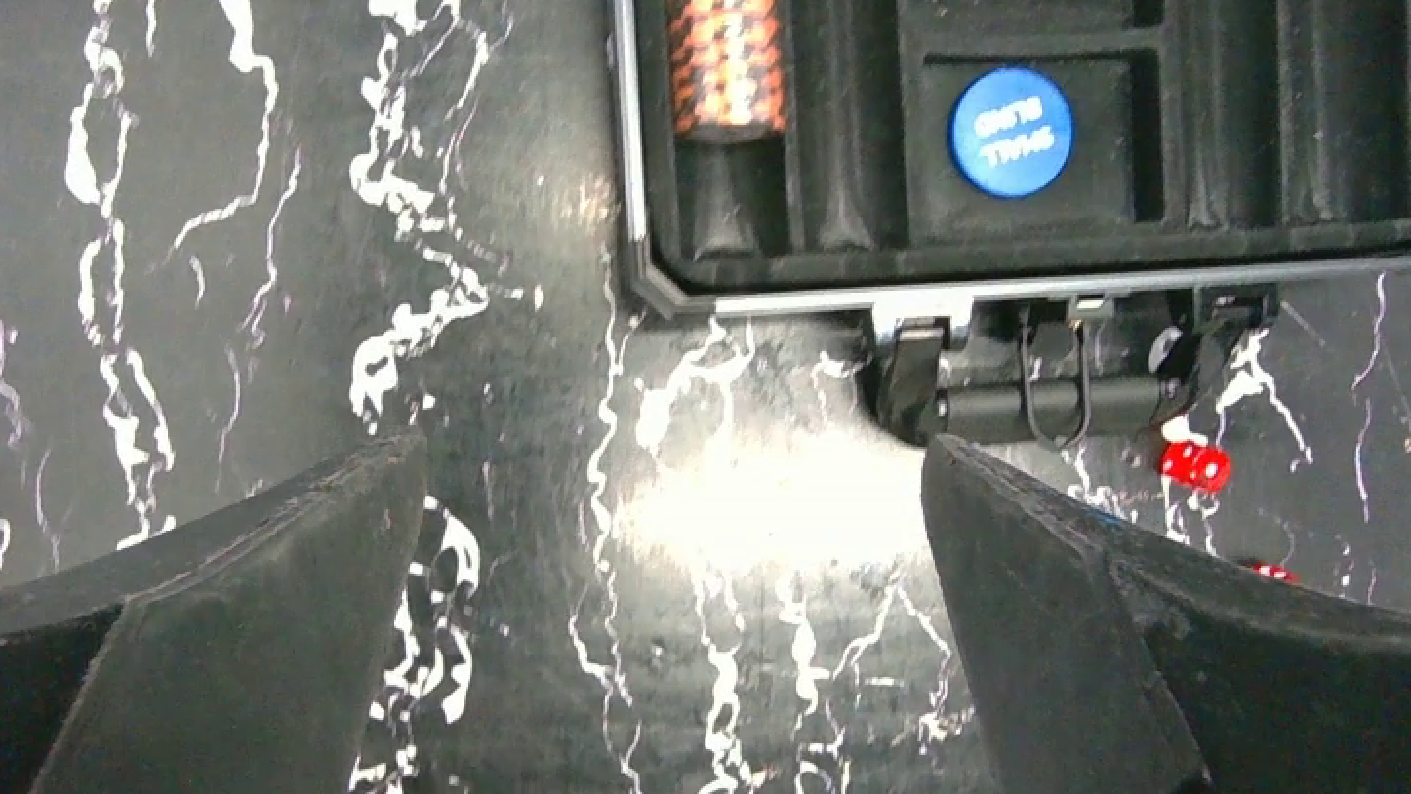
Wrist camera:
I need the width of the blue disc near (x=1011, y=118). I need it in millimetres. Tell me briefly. Approximately 49mm.
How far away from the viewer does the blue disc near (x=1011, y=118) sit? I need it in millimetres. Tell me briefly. The camera is 325mm from the blue disc near (x=1011, y=118).
